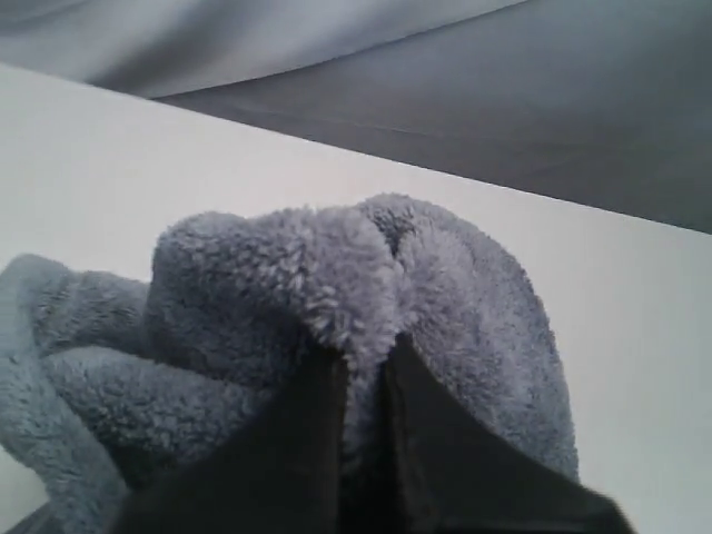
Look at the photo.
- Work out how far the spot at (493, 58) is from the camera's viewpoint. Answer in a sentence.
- The z-distance from the camera to the spot at (493, 58) is 28.7 inches.
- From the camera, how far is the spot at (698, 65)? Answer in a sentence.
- The spot at (698, 65) has a depth from the camera of 25.5 inches.
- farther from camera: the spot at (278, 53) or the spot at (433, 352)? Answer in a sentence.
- Of the spot at (278, 53) and the spot at (433, 352), the more distant from the viewpoint is the spot at (278, 53).
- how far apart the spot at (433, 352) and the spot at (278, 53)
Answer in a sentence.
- The real-world distance between the spot at (433, 352) and the spot at (278, 53) is approximately 31.4 inches.
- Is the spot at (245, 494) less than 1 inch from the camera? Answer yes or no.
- No.
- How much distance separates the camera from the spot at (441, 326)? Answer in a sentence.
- From the viewpoint of this photo, the spot at (441, 326) is 4.6 inches away.
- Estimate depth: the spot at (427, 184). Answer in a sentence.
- Seen from the camera, the spot at (427, 184) lies at a depth of 21.2 inches.
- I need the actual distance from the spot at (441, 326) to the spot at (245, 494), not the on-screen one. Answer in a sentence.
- distance from the spot at (441, 326) to the spot at (245, 494) is roughly 2.7 inches
